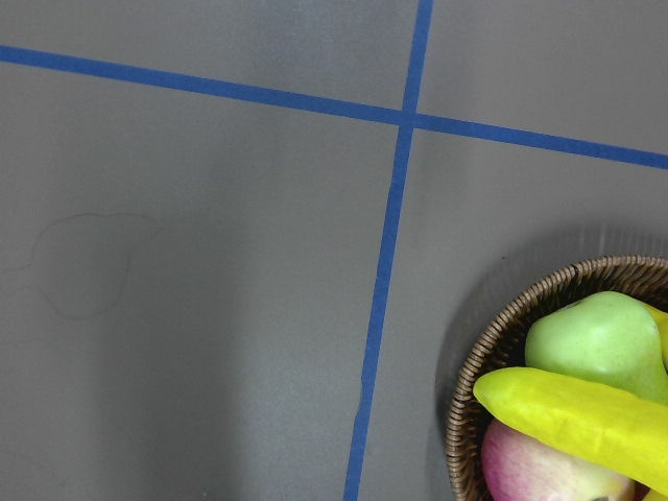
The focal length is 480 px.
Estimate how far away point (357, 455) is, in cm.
33.5
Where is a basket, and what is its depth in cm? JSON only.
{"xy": [639, 277], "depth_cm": 30.7}
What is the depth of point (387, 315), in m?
0.331
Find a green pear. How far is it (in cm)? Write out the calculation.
Position in the image: (601, 339)
Endpoints: (594, 380), (618, 293)
Size in the image = sqrt((618 - 594)^2 + (380 - 293)^2) = 90 px
Actual size ≈ 5.3 cm
Distance from the camera = focal length * actual size / size in the image = 480 * 5.3 / 90 = 28.3 cm
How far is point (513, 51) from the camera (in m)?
0.328
